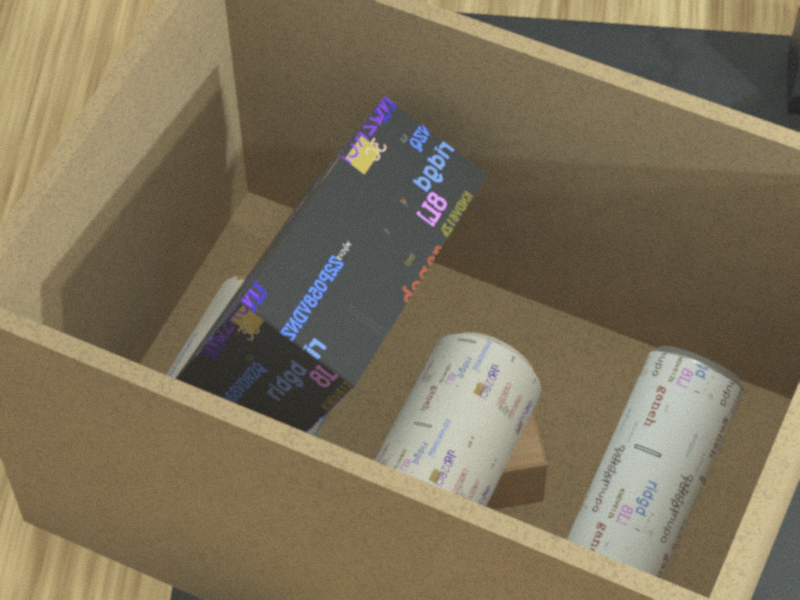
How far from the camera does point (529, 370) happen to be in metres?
1.042

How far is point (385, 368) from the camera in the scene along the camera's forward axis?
1.156 m

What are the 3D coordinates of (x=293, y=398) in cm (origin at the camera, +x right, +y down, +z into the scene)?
(-5.2, 4.8, 97.6)

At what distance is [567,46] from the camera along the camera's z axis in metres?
1.290

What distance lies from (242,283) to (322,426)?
95 millimetres

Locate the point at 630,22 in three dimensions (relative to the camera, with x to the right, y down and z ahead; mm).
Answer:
(150, -180, 1301)

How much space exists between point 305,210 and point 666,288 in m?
0.235

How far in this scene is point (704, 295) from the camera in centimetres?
109.9

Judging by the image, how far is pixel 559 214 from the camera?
1.099 m

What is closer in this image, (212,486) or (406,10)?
(212,486)

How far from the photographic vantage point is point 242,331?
95.6 cm

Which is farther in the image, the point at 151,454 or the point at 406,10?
the point at 406,10

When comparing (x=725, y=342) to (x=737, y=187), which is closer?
(x=737, y=187)

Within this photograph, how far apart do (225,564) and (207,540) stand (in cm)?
2.2

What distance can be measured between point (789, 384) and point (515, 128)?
8.83 inches

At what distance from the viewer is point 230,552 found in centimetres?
100.9

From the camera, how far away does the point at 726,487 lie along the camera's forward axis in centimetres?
111.2
